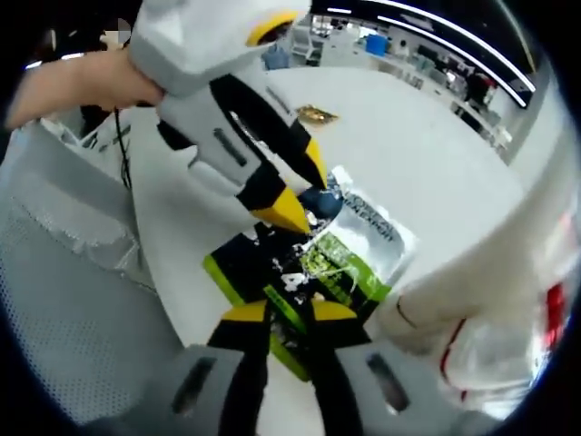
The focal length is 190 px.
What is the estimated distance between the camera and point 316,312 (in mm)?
88

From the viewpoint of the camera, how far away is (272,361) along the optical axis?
100 millimetres

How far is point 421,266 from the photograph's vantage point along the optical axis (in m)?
0.142

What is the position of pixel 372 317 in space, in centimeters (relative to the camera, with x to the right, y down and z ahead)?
(6.1, 7.2, 11.5)

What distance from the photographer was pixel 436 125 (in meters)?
0.358

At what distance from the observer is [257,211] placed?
119 millimetres

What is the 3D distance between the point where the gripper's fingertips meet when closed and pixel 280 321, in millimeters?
25

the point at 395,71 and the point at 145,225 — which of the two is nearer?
the point at 145,225

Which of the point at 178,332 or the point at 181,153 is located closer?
the point at 178,332

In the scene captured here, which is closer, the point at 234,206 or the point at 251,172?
the point at 251,172

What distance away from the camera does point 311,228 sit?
15.5 centimetres

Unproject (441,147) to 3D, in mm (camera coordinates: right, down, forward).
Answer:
(320, -145, 284)

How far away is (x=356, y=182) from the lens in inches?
7.63

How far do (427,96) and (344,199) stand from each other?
92.0cm

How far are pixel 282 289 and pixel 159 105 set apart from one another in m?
0.133

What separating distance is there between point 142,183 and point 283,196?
183 mm

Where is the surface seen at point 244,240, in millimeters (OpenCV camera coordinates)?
(-34, 18, 145)

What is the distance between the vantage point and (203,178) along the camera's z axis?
0.295ft

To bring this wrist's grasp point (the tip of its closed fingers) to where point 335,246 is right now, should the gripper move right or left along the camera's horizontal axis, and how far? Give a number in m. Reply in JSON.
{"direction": "right", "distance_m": 0.026}

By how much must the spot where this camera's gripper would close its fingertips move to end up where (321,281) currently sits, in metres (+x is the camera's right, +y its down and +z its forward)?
(0.013, -0.009, 0.003)

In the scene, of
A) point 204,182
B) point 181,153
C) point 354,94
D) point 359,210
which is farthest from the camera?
point 354,94

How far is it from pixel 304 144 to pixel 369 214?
8.7cm

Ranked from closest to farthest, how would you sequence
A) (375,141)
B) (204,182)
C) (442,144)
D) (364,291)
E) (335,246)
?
(204,182) < (364,291) < (335,246) < (375,141) < (442,144)

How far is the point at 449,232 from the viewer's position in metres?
0.166

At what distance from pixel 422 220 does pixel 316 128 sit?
0.185 m

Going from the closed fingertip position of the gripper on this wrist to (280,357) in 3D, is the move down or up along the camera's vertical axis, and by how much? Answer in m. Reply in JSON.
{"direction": "down", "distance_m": 0.037}

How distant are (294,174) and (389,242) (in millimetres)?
114
